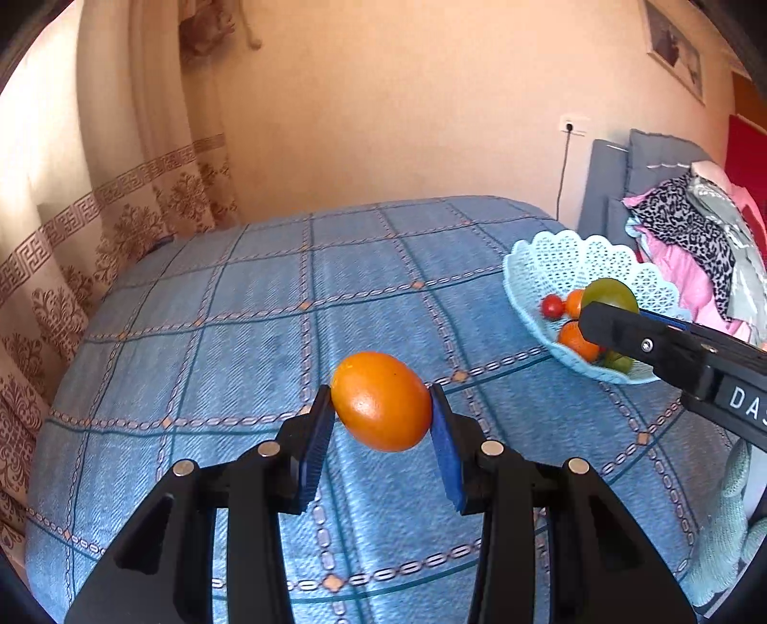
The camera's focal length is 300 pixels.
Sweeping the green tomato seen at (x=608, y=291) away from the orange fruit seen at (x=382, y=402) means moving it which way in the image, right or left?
right
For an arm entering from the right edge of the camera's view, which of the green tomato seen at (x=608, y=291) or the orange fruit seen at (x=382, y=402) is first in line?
the green tomato
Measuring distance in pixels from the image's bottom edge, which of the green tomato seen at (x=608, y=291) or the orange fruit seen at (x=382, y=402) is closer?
the orange fruit
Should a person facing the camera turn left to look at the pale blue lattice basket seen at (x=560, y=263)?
yes
